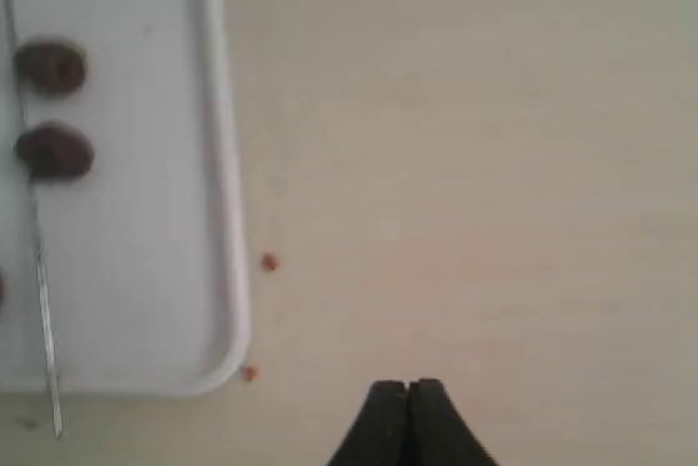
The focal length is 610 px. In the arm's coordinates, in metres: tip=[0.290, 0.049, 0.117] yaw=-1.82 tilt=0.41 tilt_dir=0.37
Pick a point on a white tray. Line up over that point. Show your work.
White tray: pixel (145, 241)
Where the gripper would land: (472, 331)
Error right in the picture ≈ -0.151 m
Error up in the picture ≈ 0.033 m
Picture right, in the arm's axes = (cos(yaw), sin(yaw)) = (cos(-1.82), sin(-1.82)) = (-0.247, -0.969)
Picture up, in the arm's axes = (-sin(yaw), cos(yaw)) = (0.969, -0.247)
Move = error right · picture right + error up · picture up = -0.151 · (-0.247, -0.969) + 0.033 · (0.969, -0.247) = (0.069, 0.138) m
Target = tip + move = (0.290, 0.049) + (0.069, 0.138) = (0.359, 0.187) m
Length of the move = √(0.069² + 0.138²) = 0.154 m
Already lined up (within 0.02 m)? 0.154 ≥ 0.02, so no
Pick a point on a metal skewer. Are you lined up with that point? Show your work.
Metal skewer: pixel (51, 351)
Where the gripper would land: (472, 331)
Error right in the picture ≈ -0.197 m
Error up in the picture ≈ -0.019 m
Picture right, in the arm's axes = (cos(yaw), sin(yaw)) = (cos(-1.82), sin(-1.82)) = (-0.247, -0.969)
Picture up, in the arm's axes = (-sin(yaw), cos(yaw)) = (0.969, -0.247)
Move = error right · picture right + error up · picture up = -0.197 · (-0.247, -0.969) + (-0.019) · (0.969, -0.247) = (0.030, 0.196) m
Target = tip + move = (0.290, 0.049) + (0.030, 0.196) = (0.320, 0.245) m
Length of the move = √(0.030² + 0.196²) = 0.198 m
Lined up (within 0.02 m)? 0.198 ≥ 0.02, so no
